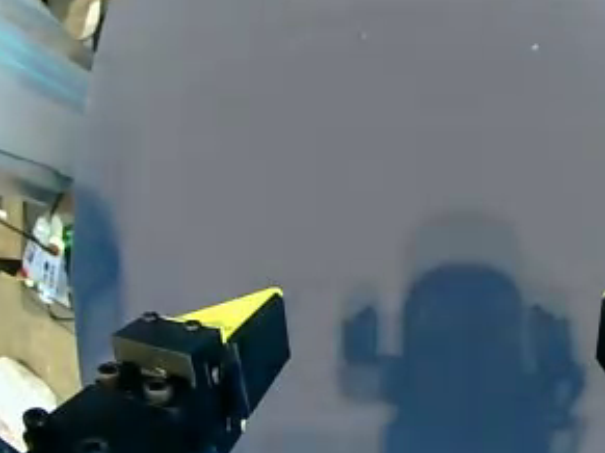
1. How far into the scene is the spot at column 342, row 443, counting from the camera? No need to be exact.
Looks like 248 mm.
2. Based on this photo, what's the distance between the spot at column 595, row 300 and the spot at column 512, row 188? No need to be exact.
roughly 81 mm
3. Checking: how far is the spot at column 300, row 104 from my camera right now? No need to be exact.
That's 270 mm.
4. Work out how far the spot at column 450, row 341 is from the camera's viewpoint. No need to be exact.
Around 228 mm.
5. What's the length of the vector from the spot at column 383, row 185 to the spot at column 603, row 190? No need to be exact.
About 127 mm.
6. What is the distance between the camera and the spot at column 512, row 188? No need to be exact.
Approximately 220 mm.
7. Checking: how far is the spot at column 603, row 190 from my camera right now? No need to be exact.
The camera is 200 mm from the spot at column 603, row 190.
